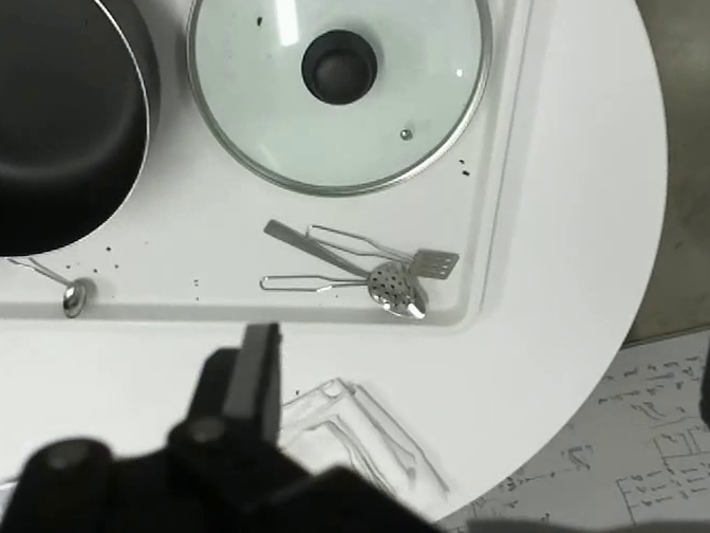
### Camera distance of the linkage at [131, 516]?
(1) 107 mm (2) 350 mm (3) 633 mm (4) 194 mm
(1) 107 mm

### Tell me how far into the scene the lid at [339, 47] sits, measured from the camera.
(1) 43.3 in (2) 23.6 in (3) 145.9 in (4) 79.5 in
(2) 23.6 in

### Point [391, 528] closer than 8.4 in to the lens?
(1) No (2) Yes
(2) Yes

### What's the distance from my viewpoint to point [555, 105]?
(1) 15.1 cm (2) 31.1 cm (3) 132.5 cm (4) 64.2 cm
(4) 64.2 cm

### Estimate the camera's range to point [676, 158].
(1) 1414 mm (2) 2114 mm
(1) 1414 mm

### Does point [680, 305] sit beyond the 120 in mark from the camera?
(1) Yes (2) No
(2) No

